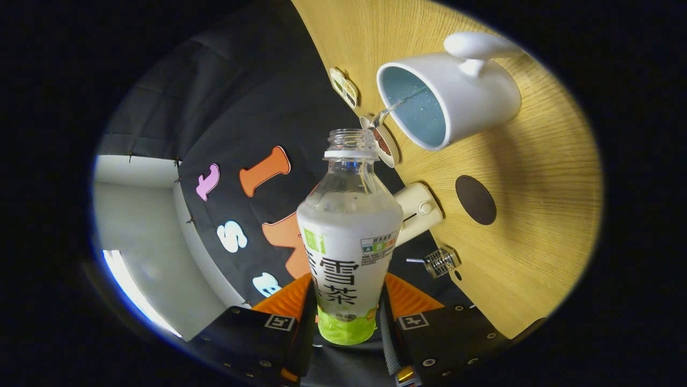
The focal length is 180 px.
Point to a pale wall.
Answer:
(134, 215)

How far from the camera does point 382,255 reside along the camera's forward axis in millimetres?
86

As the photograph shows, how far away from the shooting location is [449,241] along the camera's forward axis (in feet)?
1.365

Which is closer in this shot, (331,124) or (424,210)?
(424,210)

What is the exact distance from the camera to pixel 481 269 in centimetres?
27.0

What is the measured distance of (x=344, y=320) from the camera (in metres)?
0.101

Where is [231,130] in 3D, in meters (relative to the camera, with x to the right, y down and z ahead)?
(-0.652, -0.449, 0.749)

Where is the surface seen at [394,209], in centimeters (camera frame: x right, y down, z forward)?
(2.3, 0.5, 8.4)

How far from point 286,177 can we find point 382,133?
0.456 meters

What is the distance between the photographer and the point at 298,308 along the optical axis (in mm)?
85

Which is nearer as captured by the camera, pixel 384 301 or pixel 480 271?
pixel 384 301

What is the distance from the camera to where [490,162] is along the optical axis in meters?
0.145

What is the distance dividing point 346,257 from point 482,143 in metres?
0.192

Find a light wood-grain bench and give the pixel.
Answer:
(536, 203)

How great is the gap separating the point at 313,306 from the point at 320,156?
648 mm

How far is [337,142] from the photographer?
8.9 centimetres

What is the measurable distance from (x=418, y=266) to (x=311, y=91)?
3.354ft

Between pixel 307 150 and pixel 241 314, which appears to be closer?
pixel 241 314

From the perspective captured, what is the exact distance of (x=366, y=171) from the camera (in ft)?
0.300
